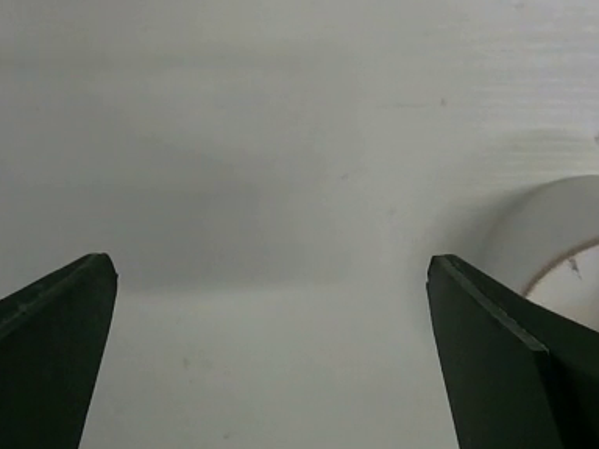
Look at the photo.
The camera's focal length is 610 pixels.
The camera is separated from the surface at (117, 446) by 31.0 cm.
Of the surface at (216, 192) and the surface at (428, 25), the shallower in depth is the surface at (428, 25).
Relative to the camera, the surface at (5, 116) sits at a depth of 23.7 cm.
Seen from the camera, of the surface at (28, 113) and the surface at (548, 403) the further one is the surface at (28, 113).
The camera is separated from the surface at (131, 108) by 23.2 cm.
